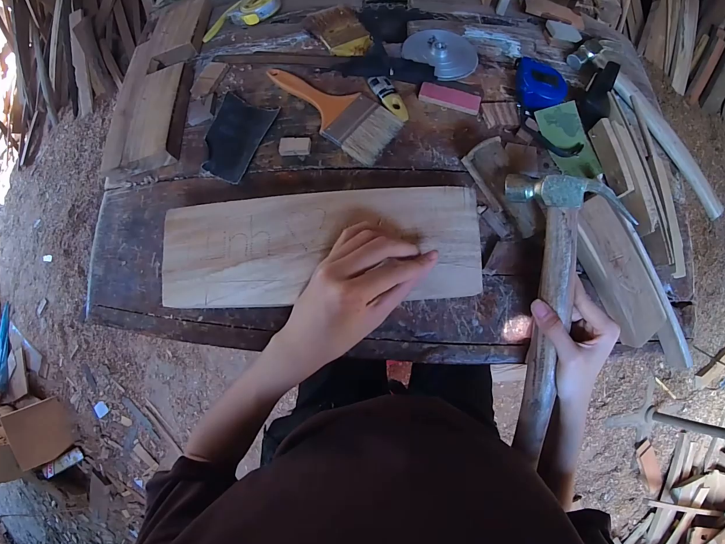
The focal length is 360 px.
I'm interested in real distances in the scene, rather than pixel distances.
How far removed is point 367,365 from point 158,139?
1.469ft

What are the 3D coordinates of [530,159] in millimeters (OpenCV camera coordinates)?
(182, -123, 343)

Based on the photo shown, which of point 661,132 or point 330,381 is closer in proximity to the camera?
point 661,132

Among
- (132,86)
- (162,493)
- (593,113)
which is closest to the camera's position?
(162,493)

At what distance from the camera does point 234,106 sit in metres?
0.372

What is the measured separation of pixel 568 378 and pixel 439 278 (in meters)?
0.151

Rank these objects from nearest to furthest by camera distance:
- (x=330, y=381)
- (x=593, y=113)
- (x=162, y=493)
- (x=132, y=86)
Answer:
(x=162, y=493), (x=593, y=113), (x=132, y=86), (x=330, y=381)

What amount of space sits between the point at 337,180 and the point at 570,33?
1.352 ft

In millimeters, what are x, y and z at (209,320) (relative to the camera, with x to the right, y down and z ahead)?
(-161, 51, 348)

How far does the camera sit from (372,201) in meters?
0.327

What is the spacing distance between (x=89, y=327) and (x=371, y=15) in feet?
5.308

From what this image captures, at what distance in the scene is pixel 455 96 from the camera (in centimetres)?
36.6

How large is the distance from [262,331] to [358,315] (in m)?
0.138

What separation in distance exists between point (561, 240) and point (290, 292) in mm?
243

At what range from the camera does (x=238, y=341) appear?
347 mm

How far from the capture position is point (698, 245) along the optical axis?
115.8 centimetres

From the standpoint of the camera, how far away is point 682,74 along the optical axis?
3.786ft

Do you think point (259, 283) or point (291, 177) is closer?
point (259, 283)

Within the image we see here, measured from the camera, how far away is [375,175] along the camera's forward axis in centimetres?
36.1

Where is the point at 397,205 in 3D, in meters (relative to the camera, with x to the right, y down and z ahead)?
(0.032, -0.061, 0.324)

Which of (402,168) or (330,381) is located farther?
(330,381)

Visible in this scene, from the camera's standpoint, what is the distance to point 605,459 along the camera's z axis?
1.073 meters

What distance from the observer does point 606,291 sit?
30.8 cm
